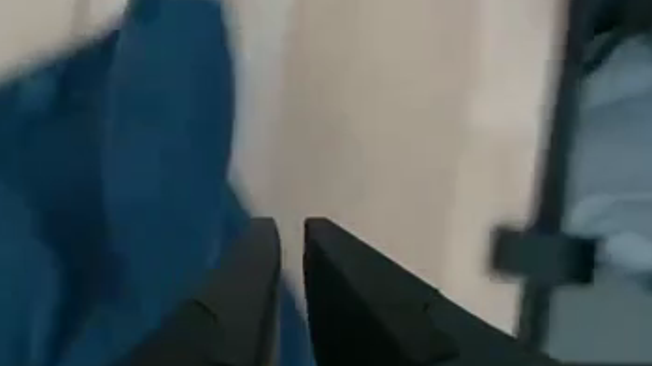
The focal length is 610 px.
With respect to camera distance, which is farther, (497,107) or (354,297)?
(497,107)

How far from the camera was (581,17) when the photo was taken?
0.31 m

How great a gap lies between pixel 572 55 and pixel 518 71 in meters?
0.03

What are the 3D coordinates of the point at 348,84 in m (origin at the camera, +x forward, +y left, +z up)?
(0.275, -0.009, 0.044)

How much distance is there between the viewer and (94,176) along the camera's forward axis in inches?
9.12

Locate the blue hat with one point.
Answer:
(43, 249)

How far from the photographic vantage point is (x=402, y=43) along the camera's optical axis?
28.1 centimetres

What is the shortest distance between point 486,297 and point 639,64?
13.9 cm

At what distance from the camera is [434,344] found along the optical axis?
6.5 centimetres

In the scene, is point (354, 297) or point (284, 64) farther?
point (284, 64)

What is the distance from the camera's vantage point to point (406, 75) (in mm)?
284

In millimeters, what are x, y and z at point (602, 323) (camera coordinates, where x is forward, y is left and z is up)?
(340, -138, -71)

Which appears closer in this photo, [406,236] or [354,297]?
[354,297]

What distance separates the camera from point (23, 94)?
0.23m

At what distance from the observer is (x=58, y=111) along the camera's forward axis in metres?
0.23

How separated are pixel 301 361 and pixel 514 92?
0.16 m

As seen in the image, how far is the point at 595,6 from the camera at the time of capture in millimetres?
309

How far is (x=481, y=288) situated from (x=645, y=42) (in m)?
0.14
